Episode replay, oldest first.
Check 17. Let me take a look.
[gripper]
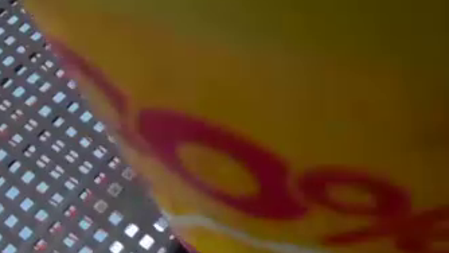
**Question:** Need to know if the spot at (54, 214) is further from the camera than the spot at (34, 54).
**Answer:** No.

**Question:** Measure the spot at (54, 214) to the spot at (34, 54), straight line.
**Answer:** About 94 mm.

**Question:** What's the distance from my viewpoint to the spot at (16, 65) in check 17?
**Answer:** About 270 mm.

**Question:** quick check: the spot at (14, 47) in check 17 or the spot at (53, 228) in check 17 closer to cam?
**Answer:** The spot at (53, 228) in check 17.

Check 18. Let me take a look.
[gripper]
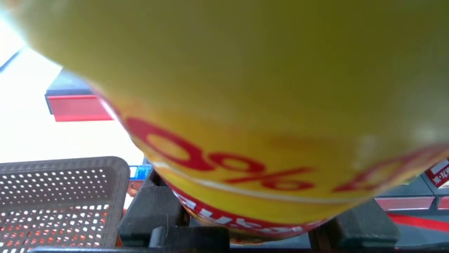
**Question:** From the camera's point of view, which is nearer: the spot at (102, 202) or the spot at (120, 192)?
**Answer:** The spot at (120, 192).

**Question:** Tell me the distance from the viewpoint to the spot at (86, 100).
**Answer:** About 326 mm.

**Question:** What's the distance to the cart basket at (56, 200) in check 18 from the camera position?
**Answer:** About 330 mm.

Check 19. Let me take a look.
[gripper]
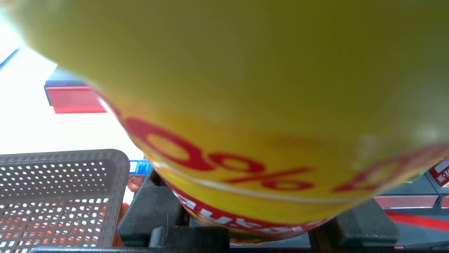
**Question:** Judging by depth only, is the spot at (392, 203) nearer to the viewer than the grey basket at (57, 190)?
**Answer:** No.

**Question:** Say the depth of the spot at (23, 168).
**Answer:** About 296 mm.

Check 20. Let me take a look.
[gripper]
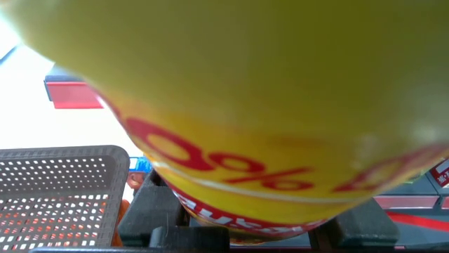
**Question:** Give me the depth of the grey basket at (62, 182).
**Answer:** About 318 mm.

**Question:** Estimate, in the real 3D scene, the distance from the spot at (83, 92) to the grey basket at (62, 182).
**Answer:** About 128 mm.

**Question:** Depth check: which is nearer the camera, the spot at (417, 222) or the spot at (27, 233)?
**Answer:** The spot at (27, 233).

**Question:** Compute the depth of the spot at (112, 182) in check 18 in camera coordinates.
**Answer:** About 311 mm.

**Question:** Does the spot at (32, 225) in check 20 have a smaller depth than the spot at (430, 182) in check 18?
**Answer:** Yes.

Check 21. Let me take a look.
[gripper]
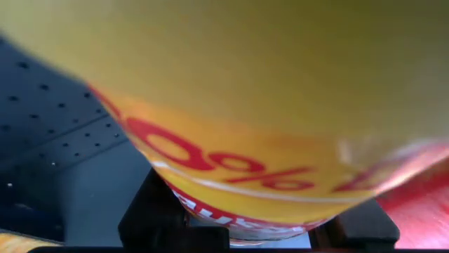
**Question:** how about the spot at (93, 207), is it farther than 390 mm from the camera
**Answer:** No.

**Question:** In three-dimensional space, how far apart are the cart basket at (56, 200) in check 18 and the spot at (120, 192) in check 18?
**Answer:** About 135 mm.

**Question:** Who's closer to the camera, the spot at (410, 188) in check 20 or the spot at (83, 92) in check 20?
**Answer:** The spot at (83, 92) in check 20.

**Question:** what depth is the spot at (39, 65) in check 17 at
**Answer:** About 269 mm.

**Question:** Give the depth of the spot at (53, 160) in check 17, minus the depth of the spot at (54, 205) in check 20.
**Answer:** -75 mm.

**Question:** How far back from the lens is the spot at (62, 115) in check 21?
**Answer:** About 222 mm.

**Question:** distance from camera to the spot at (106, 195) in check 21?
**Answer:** About 255 mm.

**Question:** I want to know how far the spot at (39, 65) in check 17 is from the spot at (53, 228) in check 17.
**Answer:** About 93 mm.

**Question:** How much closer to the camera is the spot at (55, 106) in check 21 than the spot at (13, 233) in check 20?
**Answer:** 82 mm.

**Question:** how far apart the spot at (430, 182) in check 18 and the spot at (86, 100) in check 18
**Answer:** About 743 mm.

